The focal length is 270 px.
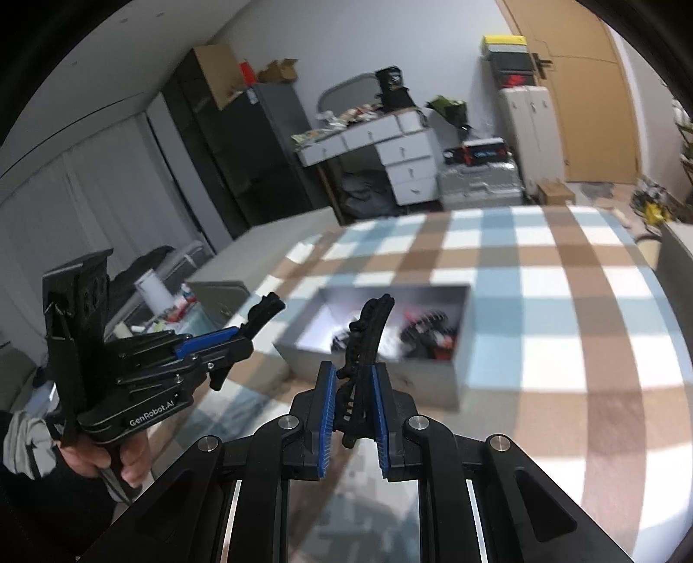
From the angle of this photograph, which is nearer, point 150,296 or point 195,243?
point 150,296

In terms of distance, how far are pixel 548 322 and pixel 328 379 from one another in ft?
0.807

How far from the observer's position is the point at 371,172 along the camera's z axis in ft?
6.416

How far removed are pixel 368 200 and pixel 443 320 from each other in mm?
1869

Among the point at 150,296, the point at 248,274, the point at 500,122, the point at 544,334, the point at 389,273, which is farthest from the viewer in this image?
the point at 500,122

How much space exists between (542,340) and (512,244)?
0.200 metres

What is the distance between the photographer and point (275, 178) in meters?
1.971

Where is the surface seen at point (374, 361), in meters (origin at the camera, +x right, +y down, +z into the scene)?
(0.010, 0.031, 0.133)

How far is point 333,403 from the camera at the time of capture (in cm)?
9.8

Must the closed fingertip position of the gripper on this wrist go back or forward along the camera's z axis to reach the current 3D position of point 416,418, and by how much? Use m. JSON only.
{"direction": "back", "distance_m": 0.050}

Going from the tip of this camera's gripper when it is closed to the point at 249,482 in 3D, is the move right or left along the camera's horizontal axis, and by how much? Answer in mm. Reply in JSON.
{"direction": "left", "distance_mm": 27}

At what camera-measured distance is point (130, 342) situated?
0.557 feet

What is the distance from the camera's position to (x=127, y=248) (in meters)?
2.232

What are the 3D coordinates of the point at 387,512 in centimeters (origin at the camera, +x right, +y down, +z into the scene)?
(2.4, 15.7, 15.1)

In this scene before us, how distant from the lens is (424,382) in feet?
0.621

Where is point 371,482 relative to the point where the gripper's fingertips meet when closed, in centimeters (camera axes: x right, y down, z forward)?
(1.2, 10.7, 4.7)

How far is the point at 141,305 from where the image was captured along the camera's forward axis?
1.233 meters

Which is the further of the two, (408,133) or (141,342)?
(408,133)

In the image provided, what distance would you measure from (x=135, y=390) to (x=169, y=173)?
3539mm

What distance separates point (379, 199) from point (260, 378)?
71.92 inches

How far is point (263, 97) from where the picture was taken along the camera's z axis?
1.511 meters

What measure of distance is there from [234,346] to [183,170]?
324.9cm

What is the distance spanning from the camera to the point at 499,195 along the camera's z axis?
1179 millimetres

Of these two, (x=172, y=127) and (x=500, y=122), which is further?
(x=172, y=127)

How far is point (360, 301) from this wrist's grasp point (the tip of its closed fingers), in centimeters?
18.1

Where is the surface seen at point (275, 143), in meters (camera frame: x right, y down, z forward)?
(-0.610, -1.207, 1.735)

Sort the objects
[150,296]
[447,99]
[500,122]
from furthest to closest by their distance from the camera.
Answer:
[500,122] > [447,99] > [150,296]
